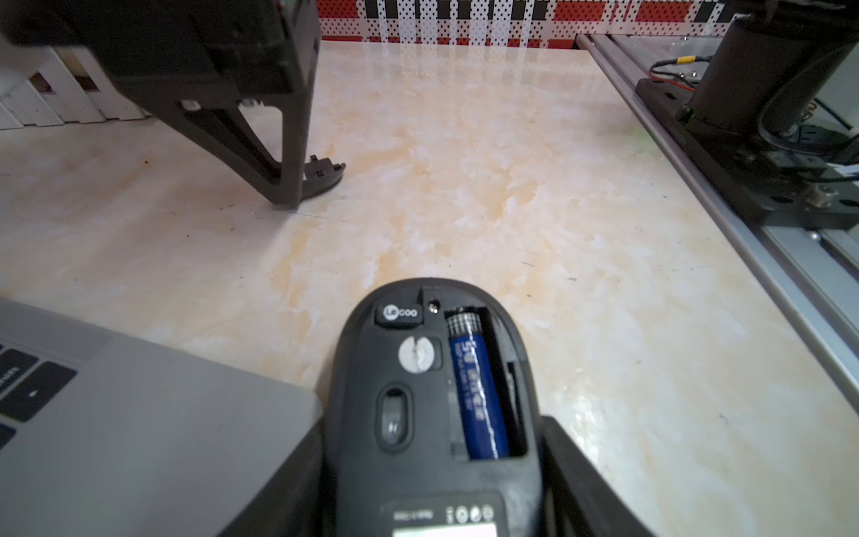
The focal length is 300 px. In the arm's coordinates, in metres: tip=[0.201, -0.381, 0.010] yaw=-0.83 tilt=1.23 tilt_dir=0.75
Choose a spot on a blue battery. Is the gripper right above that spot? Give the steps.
Blue battery: pixel (484, 429)
Spot straight below the gripper: (434, 436)
Error right in the picture ≈ 0.013 m
Error up in the picture ≈ -0.005 m (measured parallel to the ground, though from here the point appears above the landing spot)
Picture right, in the arm's axes = (cos(yaw), sin(yaw)) = (cos(-0.83), sin(-0.83)) = (0.675, -0.738)
Picture up, in the arm's axes = (-sin(yaw), cos(yaw)) = (0.738, 0.675)
Move = error right × picture right + error up × picture up = 0.013 × (0.675, -0.738) + (-0.005) × (0.738, 0.675) = (0.005, -0.013) m
Target = tip + move = (0.201, -0.381) + (0.005, -0.013) = (0.206, -0.394) m
Distance to move = √(0.005² + (-0.013)²) = 0.014 m
Lined up (within 0.02 m)? 0.014 < 0.02, so yes
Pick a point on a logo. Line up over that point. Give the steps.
Logo: pixel (392, 312)
Spot straight below the gripper: (434, 436)
Error right in the picture ≈ -0.012 m
Error up in the picture ≈ 0.024 m
Picture right, in the arm's axes = (cos(yaw), sin(yaw)) = (cos(-0.83), sin(-0.83)) = (0.675, -0.738)
Picture up, in the arm's axes = (-sin(yaw), cos(yaw)) = (0.738, 0.675)
Move = error right × picture right + error up × picture up = -0.012 × (0.675, -0.738) + 0.024 × (0.738, 0.675) = (0.010, 0.025) m
Target = tip + move = (0.201, -0.381) + (0.010, 0.025) = (0.211, -0.356) m
Distance to move = √(0.010² + 0.025²) = 0.027 m
Lined up to begin with (within 0.02 m)? 0.027 ≥ 0.02, so no
